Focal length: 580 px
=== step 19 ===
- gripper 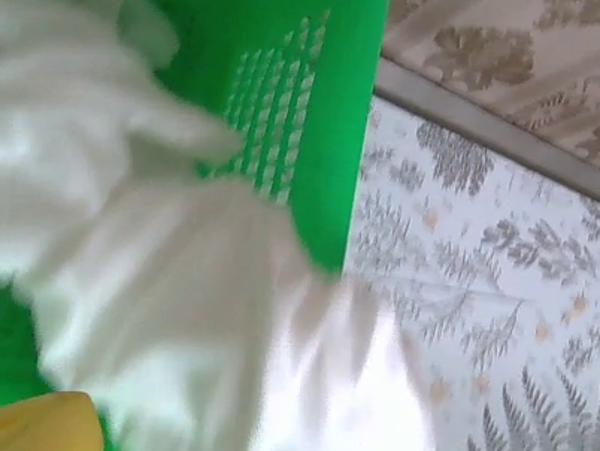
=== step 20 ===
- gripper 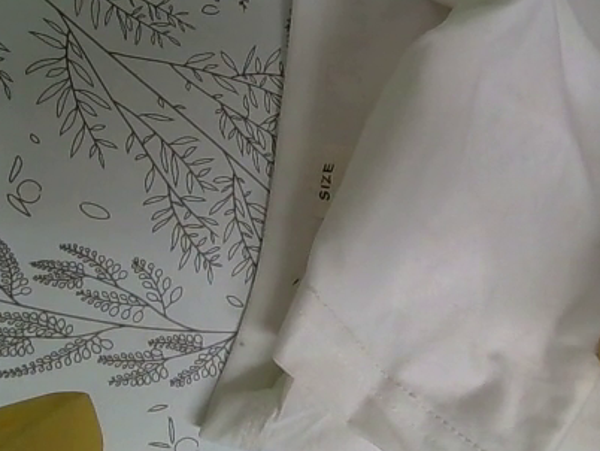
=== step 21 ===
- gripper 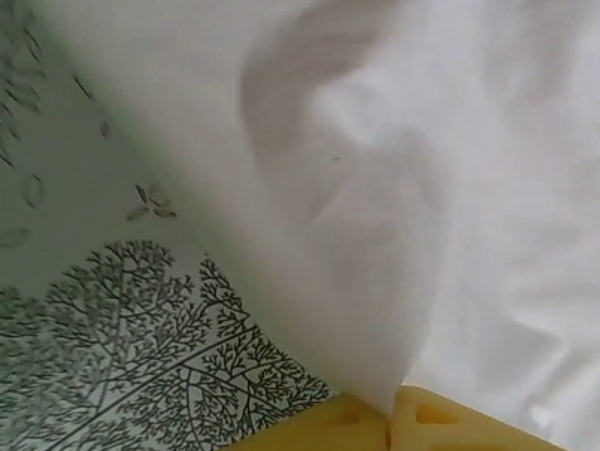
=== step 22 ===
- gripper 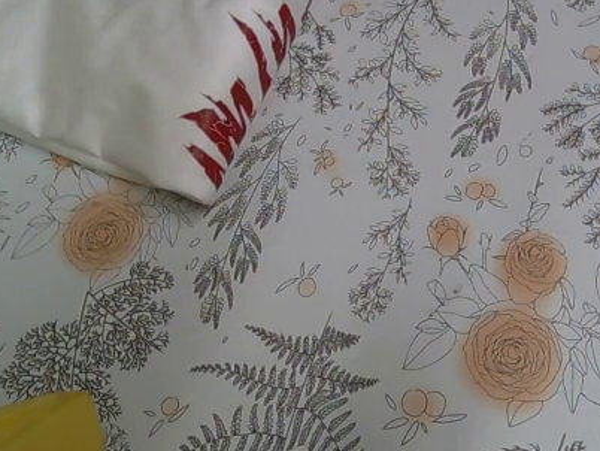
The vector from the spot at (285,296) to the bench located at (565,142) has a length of 14.8 cm.
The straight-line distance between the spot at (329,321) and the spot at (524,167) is 11.3 cm.
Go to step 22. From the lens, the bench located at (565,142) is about 25.8 cm away.
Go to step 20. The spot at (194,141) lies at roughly 17.7 cm from the camera.
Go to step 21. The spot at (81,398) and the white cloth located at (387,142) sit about 9.7 cm from each other.
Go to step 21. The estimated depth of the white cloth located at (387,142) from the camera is 14.4 cm.
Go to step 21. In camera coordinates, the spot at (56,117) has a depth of 14.9 cm.
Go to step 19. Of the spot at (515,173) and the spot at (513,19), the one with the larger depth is the spot at (515,173).
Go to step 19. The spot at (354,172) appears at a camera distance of 19.3 cm.
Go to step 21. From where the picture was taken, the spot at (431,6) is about 14.9 cm away.
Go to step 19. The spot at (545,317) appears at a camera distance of 35.5 cm.
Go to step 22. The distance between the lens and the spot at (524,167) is 25.8 cm.
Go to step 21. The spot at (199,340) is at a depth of 15.1 cm.
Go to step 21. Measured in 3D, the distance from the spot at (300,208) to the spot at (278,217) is 0.6 cm.
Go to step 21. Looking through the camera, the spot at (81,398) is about 14.9 cm away.
